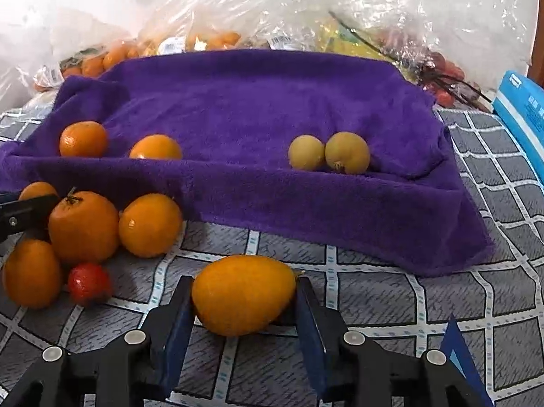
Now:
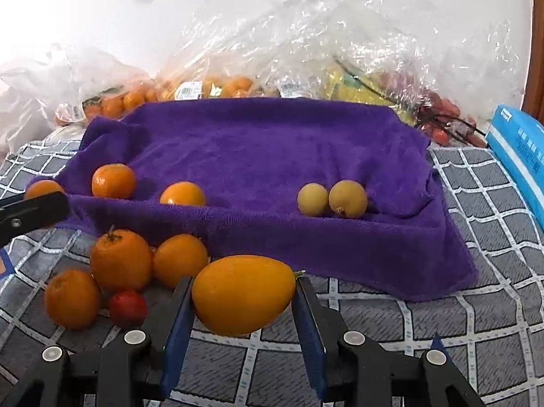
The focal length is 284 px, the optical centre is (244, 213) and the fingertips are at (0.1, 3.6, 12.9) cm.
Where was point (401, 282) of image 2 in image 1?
[411, 253]
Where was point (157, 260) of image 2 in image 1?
[123, 225]
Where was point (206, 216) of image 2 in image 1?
[180, 170]
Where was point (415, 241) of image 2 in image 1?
[427, 204]
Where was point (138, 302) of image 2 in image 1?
[101, 276]
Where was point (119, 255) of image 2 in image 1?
[80, 221]
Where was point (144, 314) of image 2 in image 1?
[109, 290]
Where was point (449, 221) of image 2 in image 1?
[462, 185]
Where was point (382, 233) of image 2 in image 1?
[389, 192]
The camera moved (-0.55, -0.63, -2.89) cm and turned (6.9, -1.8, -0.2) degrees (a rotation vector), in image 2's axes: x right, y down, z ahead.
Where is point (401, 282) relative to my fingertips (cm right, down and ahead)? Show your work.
Match in image 1: (411, 253)
Lens distortion: large, but it mostly cancels out here
Corrected for the turn = (411, 253) rotated by (-6.9, 1.8, 0.2) degrees = (427, 290)
Parallax in x = 427 - 401 = 26 px
Pixels from centre = 427 - 244 = 183 px
Depth = (focal length * move right - pixels from centre * move ahead) / parallax = (284 * (-0.55) - 183 * (-2.89)) / 26 = (-156.2 - (-528.87)) / 26 = 372.67 / 26 = 14.3 cm
Right of the camera ~ 9.1 cm
Down from the camera ~ 4.0 cm
Offset = (right, down, depth) - fingertips = (9.1, 4.0, 14.3) - (0.1, 3.6, 12.9) = (9.0, 0.4, 1.4) cm
Between the fingers? no
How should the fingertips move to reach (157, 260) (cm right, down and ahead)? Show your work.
Match in image 1: (123, 225)
Lens distortion: too large to triangulate
Depth ~ 16.7 cm
Right of the camera ~ -5.4 cm
Down from the camera ~ 2.9 cm
Offset = (right, down, depth) - fingertips = (-5.4, 2.9, 16.7) - (0.1, 3.6, 12.9) = (-5.5, -0.7, 3.8) cm
Between the fingers? no
